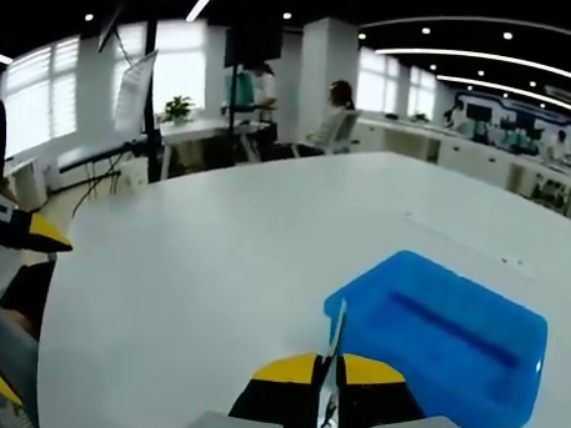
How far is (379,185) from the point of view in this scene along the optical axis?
0.613 m

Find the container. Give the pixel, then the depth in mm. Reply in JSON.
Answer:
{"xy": [450, 337], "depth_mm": 191}

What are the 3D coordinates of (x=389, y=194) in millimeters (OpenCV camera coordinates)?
(229, -46, 556)

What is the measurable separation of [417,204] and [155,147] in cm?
79.4

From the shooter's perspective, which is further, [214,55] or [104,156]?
[214,55]

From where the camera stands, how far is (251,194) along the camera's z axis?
1.790 feet

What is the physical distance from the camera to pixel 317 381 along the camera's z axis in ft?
0.255

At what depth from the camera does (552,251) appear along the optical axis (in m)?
0.311

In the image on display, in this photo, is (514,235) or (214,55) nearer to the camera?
(514,235)

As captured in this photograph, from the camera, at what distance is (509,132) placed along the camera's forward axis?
355.3 cm

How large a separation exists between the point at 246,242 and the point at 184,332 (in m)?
0.169

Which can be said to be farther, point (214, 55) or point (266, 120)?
point (214, 55)

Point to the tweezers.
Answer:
(331, 358)

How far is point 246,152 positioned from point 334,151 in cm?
78.7

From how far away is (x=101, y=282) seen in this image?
269mm

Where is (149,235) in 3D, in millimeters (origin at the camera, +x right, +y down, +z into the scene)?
(-218, 30, 382)

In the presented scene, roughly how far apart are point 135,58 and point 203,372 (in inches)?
192.47

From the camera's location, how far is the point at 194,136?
1972 millimetres

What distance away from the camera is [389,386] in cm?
6.8
